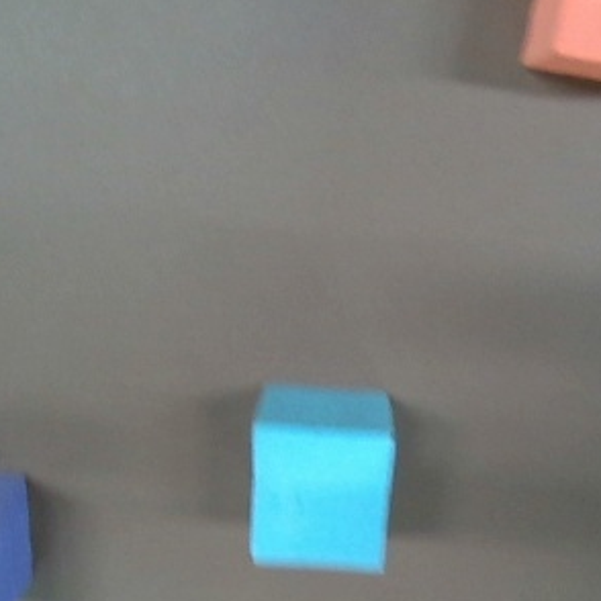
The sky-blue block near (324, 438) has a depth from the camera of 32.9 cm.
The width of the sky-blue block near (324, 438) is 5.8 cm.
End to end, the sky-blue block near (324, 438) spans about 8.2 cm.
